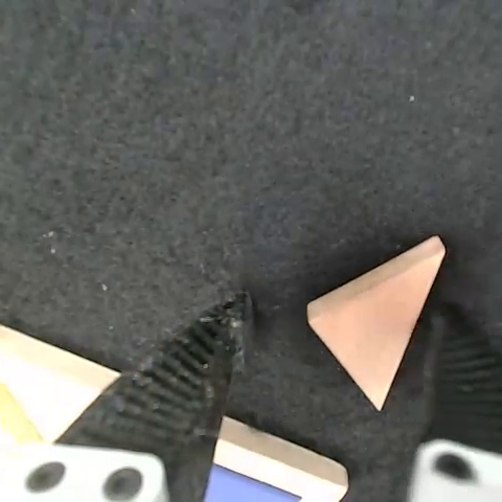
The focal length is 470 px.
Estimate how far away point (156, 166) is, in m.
0.108
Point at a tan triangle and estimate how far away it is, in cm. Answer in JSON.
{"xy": [379, 315], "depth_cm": 10.9}
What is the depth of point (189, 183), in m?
0.109
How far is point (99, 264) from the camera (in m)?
0.119
